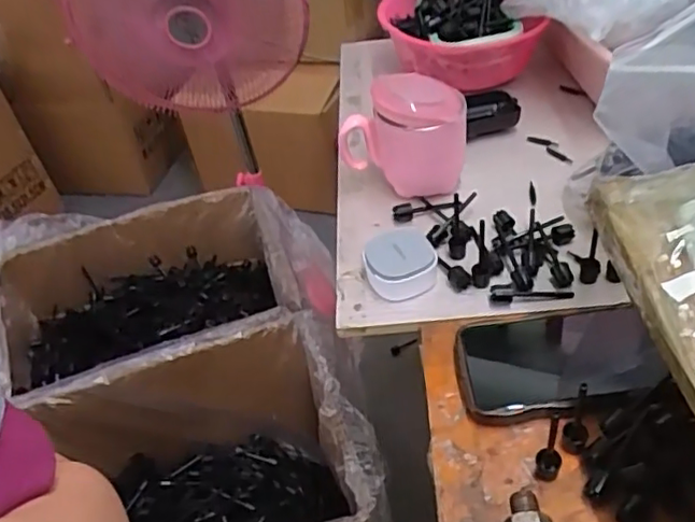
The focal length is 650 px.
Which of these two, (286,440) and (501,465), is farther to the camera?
(286,440)

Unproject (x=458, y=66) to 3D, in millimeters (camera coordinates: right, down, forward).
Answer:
(116, -202, 674)

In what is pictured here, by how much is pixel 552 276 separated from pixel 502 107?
0.749 feet

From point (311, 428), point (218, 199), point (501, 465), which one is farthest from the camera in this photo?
point (218, 199)

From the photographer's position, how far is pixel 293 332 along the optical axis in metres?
0.875

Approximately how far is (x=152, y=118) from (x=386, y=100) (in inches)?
56.83

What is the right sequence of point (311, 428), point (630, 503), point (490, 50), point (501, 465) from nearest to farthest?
1. point (630, 503)
2. point (501, 465)
3. point (490, 50)
4. point (311, 428)

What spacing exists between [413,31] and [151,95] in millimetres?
528

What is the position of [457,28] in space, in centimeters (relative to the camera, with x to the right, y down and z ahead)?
(11.4, -23.8, 66.6)

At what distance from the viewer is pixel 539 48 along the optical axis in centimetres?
67.9

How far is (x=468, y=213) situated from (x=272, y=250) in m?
0.466

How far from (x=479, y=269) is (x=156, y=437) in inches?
24.07

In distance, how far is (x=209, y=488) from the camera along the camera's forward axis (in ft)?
3.022

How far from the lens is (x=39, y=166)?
1.841m

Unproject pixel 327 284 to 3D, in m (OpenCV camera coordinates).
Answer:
(-0.033, 0.041, 1.139)

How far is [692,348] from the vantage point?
274 millimetres

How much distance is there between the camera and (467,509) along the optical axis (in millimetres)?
380

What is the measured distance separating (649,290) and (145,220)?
0.936 meters

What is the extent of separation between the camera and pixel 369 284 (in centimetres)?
52.5

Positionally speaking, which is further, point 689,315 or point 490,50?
point 490,50

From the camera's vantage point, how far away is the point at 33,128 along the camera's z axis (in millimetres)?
1824

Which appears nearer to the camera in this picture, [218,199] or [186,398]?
[186,398]

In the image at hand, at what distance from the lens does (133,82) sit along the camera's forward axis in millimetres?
1092
